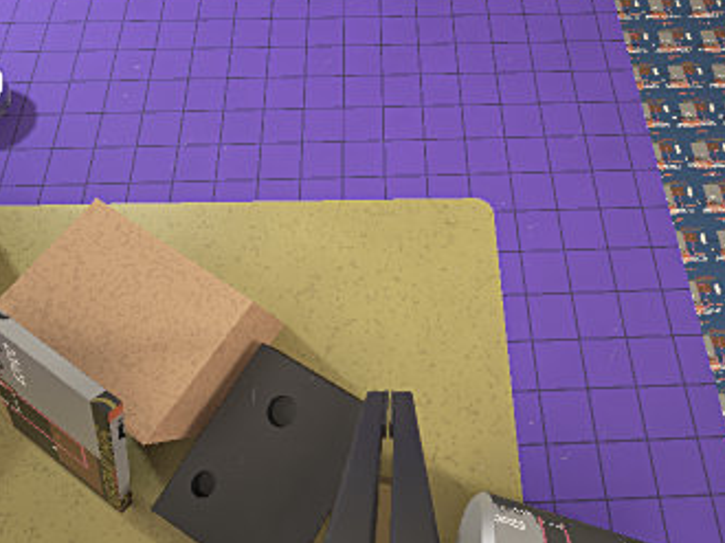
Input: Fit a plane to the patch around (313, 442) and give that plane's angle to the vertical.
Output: 90 deg.
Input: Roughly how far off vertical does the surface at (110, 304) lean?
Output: 90 deg.
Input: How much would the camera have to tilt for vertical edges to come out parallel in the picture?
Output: 72 deg.
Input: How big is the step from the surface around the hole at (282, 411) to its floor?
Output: 1cm.
